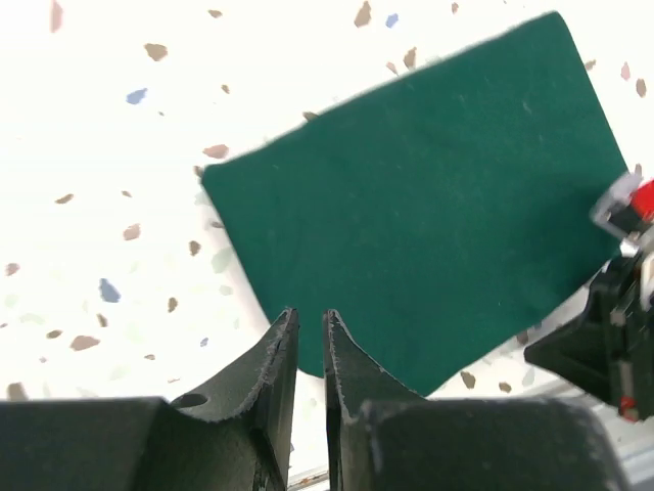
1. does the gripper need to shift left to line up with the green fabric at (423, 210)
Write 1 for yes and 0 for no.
0
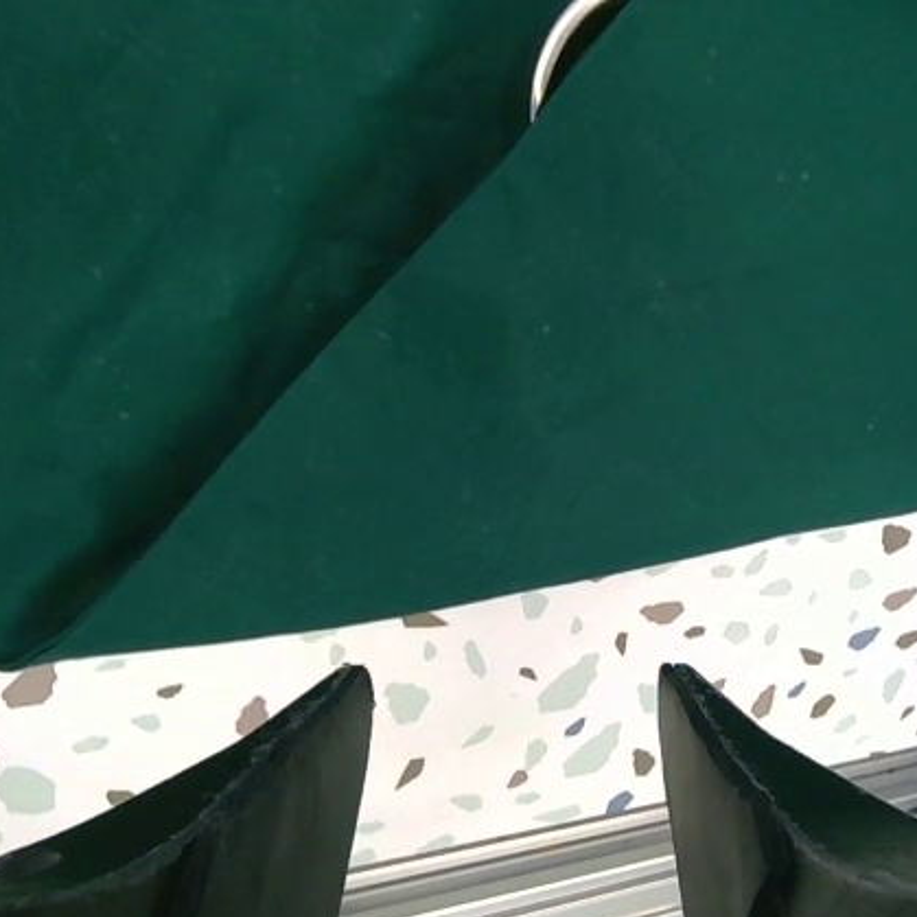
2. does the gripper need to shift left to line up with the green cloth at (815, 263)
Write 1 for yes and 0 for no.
0
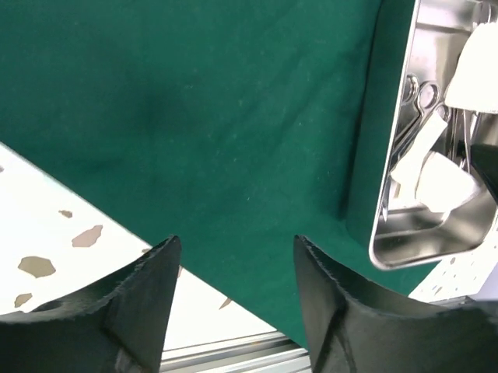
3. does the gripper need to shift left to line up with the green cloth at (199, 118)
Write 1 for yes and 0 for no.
1
